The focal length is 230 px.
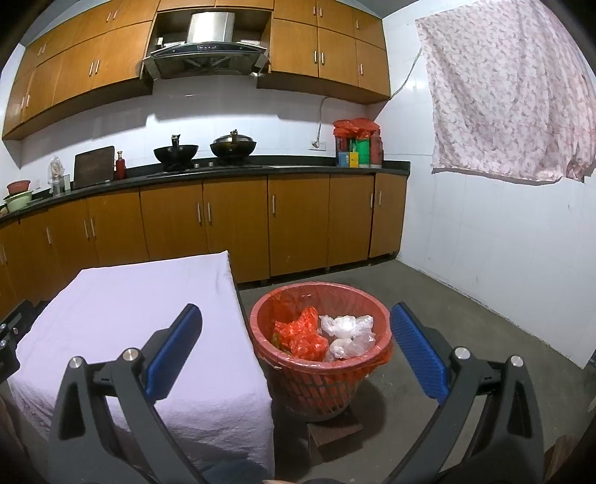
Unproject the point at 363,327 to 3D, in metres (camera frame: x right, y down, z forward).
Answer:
(0.141, 0.178, 0.445)

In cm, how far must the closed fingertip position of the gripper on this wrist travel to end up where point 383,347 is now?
28.6

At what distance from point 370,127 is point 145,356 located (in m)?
2.17

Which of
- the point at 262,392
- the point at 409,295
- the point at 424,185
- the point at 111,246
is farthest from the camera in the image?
the point at 424,185

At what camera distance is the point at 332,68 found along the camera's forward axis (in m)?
1.39

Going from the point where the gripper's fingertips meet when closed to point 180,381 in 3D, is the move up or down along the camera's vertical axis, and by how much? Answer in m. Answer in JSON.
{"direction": "down", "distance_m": 0.161}

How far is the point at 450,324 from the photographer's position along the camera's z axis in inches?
39.85

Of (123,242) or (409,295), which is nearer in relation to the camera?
(123,242)

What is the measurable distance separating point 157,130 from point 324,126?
144.3 cm

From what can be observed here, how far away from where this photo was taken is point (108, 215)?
99.0 cm

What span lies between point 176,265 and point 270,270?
884 mm

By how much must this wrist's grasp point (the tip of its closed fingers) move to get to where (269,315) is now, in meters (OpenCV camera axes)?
(-0.061, 0.121, 0.353)

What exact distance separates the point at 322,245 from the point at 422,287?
794 millimetres

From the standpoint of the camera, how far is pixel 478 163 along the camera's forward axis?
1.05 m

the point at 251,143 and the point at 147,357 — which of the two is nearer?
the point at 147,357

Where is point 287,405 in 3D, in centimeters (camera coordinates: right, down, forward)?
(-2.1, 36.1, 41.5)

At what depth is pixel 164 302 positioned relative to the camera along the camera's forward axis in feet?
1.46

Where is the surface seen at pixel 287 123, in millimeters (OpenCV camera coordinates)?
(-79, -1022, 1764)

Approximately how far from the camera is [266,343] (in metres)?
0.35

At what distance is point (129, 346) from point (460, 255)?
69.14 inches

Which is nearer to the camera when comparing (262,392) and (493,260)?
(262,392)

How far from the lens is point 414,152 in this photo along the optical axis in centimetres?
156.3

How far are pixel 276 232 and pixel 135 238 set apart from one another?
0.88 metres

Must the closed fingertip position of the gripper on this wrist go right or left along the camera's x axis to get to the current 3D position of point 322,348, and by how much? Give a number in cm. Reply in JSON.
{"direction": "right", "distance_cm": 4.5}

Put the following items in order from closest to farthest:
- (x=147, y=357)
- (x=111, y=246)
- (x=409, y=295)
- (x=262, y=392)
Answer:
(x=147, y=357), (x=262, y=392), (x=111, y=246), (x=409, y=295)

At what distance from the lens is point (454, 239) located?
1.34 m

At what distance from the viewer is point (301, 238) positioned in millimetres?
1497
